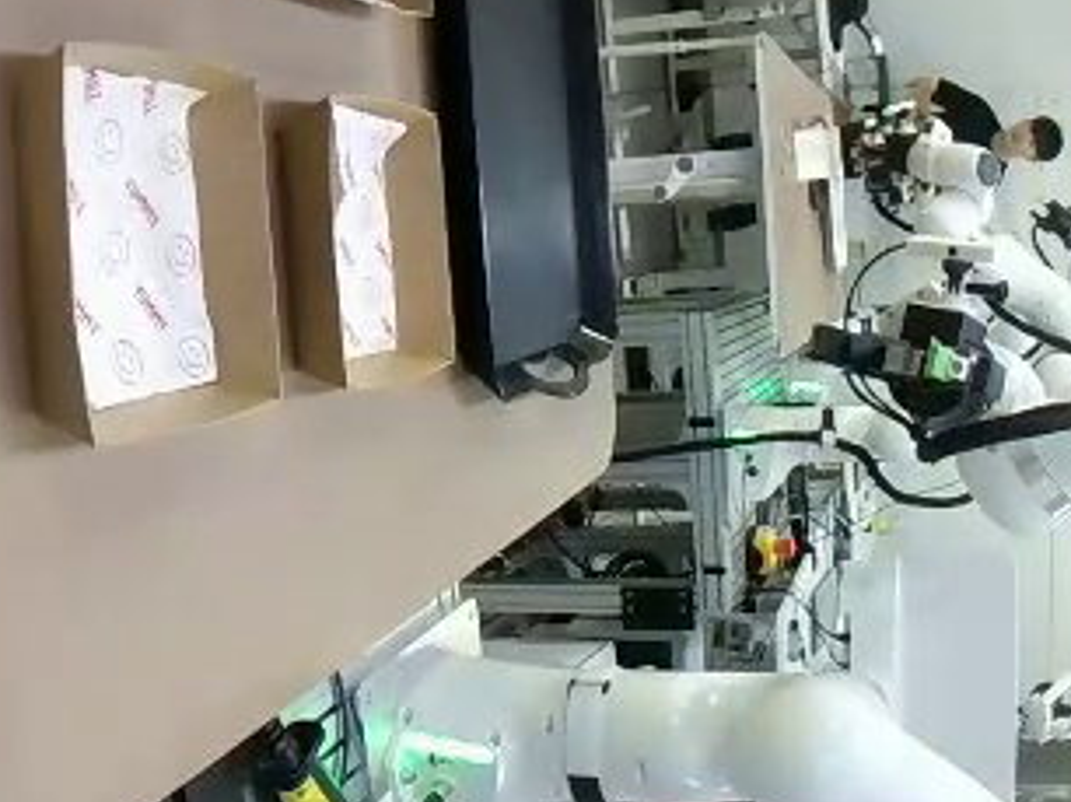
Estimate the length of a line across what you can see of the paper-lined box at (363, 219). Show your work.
Physical span ≈ 15.8 cm
Edge pixels: (355, 94), (375, 388)
Apparent span = √((375 − 355)² + (388 − 94)²) = 295 px
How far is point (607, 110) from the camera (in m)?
1.026
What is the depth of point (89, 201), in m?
0.456
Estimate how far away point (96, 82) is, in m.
0.439
